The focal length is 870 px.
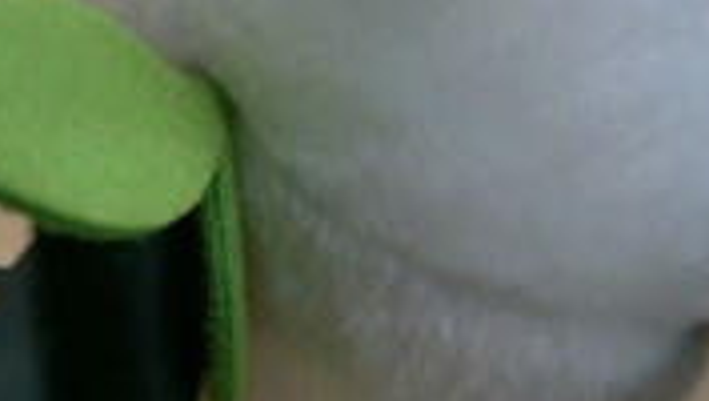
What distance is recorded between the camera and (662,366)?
0.300 feet

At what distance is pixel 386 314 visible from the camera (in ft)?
0.270

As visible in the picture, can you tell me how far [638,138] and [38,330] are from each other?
0.054m

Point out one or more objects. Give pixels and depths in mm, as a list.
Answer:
- green leaf (26, 106): 64 mm

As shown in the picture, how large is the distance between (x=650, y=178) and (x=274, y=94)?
0.035 meters

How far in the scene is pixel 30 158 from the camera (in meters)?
0.062

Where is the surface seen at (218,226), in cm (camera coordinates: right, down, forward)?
(-1.2, 0.2, 7.9)

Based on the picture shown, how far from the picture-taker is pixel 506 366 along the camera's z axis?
85 mm

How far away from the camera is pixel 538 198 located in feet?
0.256

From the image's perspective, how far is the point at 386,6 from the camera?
0.237 ft

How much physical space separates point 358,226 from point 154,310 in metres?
0.019

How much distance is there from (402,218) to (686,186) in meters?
0.028

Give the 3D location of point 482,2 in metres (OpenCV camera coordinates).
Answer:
(0.011, -0.017, 0.071)

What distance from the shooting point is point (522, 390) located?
8.6 cm

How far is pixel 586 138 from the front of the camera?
0.251ft
